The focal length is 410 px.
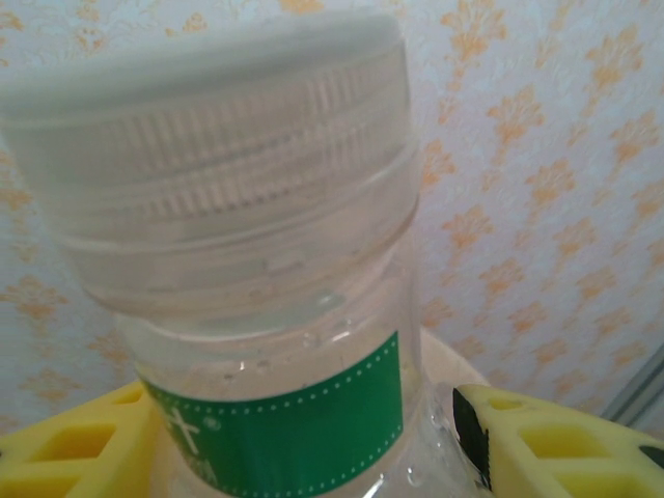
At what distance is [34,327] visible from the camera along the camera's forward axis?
0.411 m

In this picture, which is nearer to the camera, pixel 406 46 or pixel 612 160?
pixel 406 46

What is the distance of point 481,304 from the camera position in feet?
1.669

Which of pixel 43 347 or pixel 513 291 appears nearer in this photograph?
pixel 43 347

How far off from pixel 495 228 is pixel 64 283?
44.5 cm

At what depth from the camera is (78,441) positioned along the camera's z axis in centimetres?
6.7

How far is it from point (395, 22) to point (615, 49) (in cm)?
20.7

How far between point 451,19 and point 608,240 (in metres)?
0.335

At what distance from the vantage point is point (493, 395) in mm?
80

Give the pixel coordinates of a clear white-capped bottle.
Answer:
[270,311]

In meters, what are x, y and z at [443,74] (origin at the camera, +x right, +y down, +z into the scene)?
(0.099, -0.150, 0.346)

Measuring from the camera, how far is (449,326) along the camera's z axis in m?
0.519

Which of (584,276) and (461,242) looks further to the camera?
(584,276)

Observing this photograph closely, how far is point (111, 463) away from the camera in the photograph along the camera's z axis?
60 mm

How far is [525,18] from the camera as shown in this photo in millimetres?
333

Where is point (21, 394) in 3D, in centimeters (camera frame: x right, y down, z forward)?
(-34.3, 16.3, 45.4)

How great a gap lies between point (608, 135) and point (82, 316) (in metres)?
0.564

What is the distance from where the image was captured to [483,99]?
0.364m
